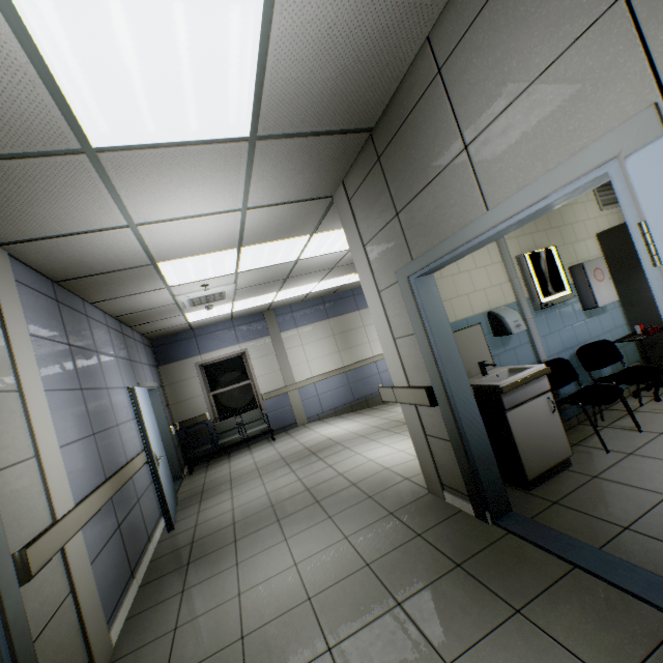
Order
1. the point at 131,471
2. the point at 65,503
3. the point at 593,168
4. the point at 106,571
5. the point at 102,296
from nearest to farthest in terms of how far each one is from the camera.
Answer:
the point at 593,168 < the point at 65,503 < the point at 106,571 < the point at 131,471 < the point at 102,296

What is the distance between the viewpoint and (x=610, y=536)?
2.17 meters

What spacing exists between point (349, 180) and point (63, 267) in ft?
9.72

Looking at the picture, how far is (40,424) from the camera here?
8.19ft

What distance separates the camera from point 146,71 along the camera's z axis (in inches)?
64.4

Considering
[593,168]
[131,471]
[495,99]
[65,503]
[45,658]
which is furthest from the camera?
[131,471]

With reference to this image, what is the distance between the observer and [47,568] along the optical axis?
2.15 metres

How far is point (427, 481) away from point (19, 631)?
3.11 m

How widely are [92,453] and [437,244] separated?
12.2 ft

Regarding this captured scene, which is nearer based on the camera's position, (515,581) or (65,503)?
(515,581)

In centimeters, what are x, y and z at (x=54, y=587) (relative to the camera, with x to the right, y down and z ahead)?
(-181, 168, 217)

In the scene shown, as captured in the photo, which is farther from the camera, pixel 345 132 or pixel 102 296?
pixel 102 296

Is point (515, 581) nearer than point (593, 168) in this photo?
No

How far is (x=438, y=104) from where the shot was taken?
6.64 feet

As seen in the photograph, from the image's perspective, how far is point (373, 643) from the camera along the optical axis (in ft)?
6.36

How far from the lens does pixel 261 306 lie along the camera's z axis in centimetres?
837

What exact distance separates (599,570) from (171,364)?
8.49m

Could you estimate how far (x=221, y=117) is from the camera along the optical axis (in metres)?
2.06

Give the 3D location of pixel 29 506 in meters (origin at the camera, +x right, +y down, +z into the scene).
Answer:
(-1.97, 1.14, 2.16)

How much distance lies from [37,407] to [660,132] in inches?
152

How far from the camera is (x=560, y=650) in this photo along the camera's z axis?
62.9 inches

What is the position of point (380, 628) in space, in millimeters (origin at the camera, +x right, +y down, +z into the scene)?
(301, 1813, 2025)

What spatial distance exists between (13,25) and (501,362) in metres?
4.26
